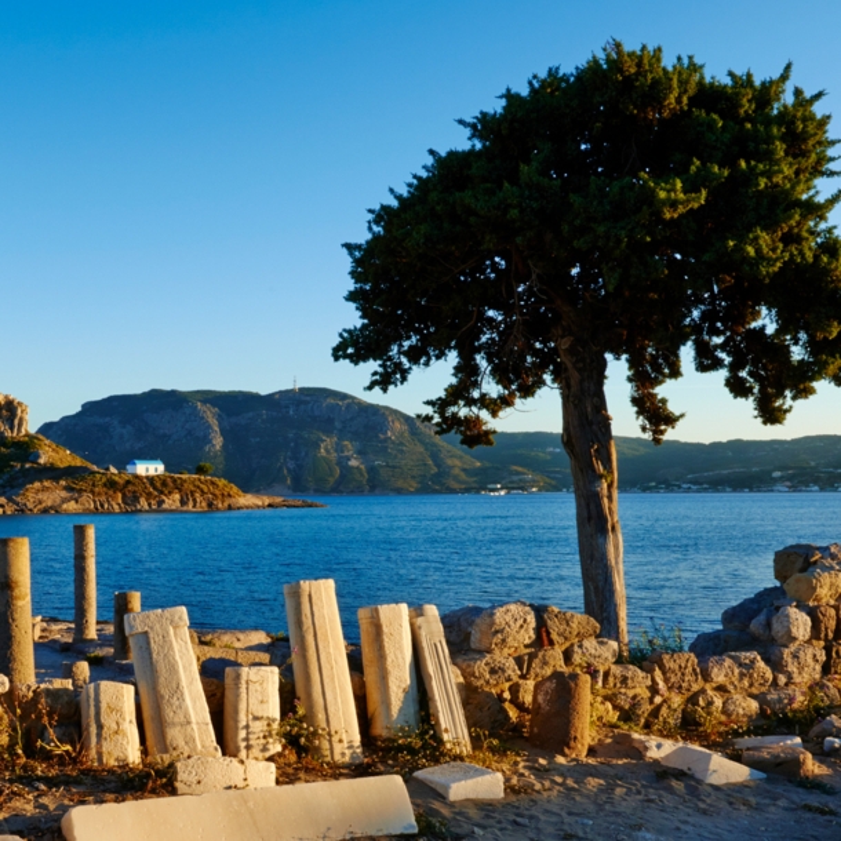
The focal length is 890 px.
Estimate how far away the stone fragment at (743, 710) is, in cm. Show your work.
Opposite edges: (722, 708), (759, 708)
Actual size ~ 38.2 cm
Apparent size = 759 - 722 = 37 px
Depth = focal length * actual size / apparent size = 890 * 38.2 / 37 = 918.9 cm
